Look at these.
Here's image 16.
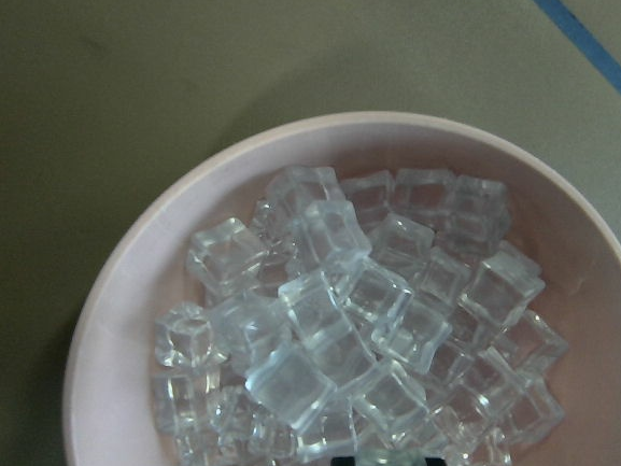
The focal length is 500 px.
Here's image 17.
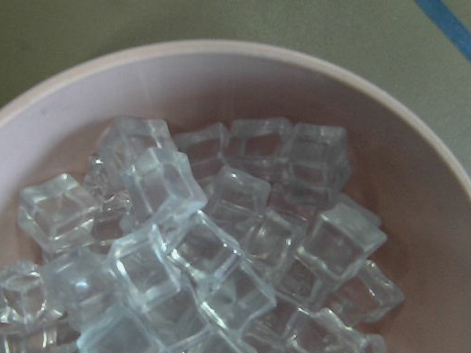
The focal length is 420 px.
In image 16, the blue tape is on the right.
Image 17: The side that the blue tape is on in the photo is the right.
